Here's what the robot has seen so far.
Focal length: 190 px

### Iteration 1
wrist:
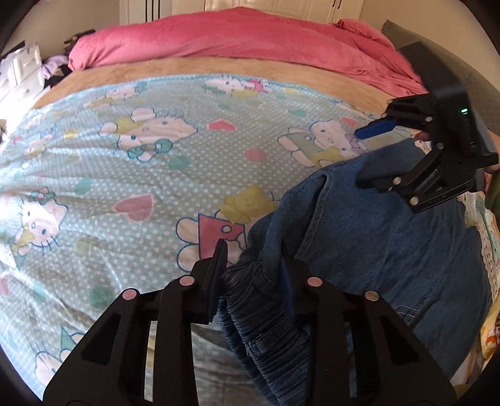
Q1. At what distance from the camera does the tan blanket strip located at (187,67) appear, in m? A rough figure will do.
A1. 0.33 m

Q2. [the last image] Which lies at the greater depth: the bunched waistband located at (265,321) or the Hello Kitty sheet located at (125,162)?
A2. the Hello Kitty sheet


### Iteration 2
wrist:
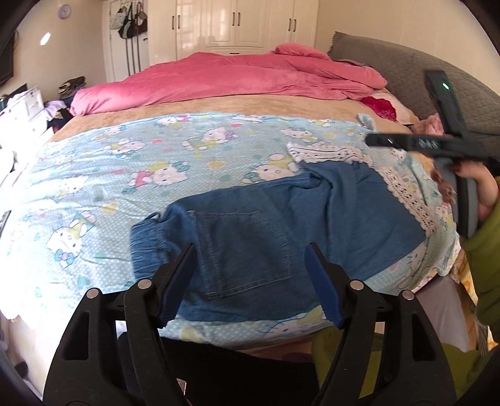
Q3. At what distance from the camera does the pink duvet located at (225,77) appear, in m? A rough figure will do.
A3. 0.71 m

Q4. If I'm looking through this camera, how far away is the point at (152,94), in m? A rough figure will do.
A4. 0.63 m

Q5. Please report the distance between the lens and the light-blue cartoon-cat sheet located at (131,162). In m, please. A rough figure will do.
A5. 0.36 m

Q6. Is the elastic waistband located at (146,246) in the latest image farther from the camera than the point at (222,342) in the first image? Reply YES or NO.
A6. YES

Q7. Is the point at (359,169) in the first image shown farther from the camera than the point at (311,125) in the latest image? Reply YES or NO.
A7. NO


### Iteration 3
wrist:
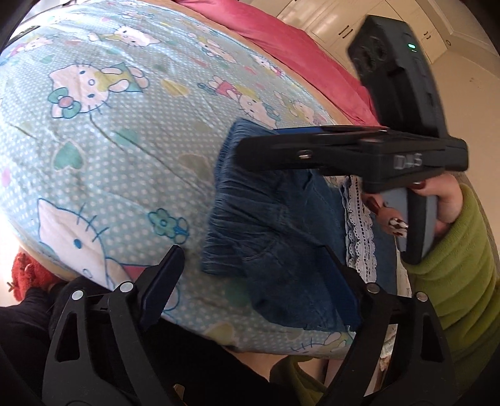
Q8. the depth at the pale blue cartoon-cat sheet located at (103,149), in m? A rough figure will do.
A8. 0.11 m

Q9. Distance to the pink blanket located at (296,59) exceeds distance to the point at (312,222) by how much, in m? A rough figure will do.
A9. 0.40 m


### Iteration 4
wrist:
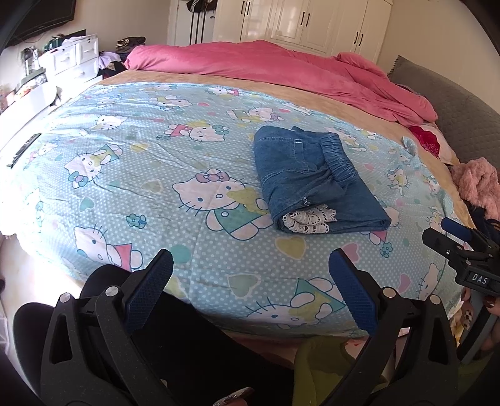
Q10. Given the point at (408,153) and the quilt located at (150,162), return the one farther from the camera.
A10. the point at (408,153)

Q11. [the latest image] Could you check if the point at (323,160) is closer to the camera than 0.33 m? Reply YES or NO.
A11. YES

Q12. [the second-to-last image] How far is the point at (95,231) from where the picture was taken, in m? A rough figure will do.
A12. 0.09 m

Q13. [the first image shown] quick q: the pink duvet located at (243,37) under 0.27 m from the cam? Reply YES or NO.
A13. NO

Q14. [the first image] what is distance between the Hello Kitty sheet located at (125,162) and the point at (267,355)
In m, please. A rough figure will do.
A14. 0.20 m

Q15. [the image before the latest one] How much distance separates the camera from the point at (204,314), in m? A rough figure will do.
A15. 0.11 m

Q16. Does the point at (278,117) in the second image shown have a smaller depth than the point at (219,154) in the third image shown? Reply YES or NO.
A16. NO

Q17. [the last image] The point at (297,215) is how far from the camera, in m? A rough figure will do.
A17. 0.20 m

